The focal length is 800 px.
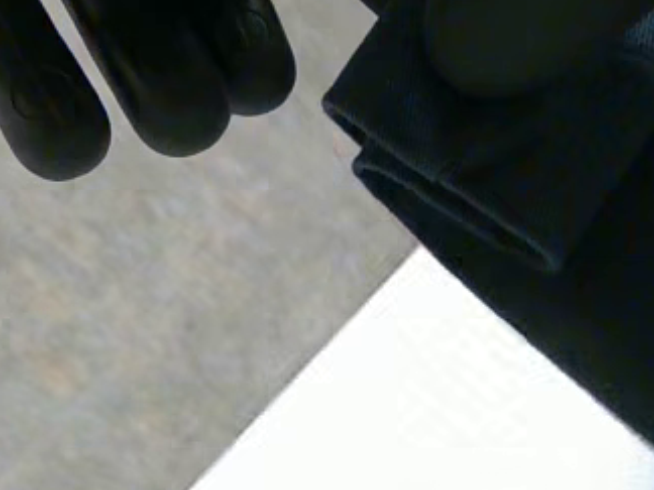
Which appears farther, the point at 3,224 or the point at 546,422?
the point at 3,224

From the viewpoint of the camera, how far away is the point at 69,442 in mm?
652

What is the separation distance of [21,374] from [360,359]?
0.272 m

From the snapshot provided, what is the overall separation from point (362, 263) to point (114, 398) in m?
0.245

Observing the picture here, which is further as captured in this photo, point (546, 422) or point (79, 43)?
point (79, 43)

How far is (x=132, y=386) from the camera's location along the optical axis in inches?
26.17

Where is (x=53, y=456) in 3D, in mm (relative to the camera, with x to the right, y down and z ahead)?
(-223, 172, 649)

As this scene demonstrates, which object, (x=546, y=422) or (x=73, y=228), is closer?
(x=546, y=422)

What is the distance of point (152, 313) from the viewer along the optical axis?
663mm

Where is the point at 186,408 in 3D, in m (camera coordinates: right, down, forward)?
(-0.120, 0.138, 0.685)

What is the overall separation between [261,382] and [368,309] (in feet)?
0.372

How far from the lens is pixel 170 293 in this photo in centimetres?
66.7

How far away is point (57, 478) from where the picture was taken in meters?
0.652

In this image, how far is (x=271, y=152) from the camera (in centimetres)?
68.3

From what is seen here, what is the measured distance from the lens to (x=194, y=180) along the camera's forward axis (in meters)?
0.661

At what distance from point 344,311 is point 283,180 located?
13.2 cm

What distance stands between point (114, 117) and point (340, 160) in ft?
0.663

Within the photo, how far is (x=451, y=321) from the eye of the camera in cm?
60.6

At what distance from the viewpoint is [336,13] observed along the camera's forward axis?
0.689 m

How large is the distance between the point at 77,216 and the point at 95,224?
1.6 centimetres

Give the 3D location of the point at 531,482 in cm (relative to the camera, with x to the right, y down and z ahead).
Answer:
(10.8, 12.5, 44.2)
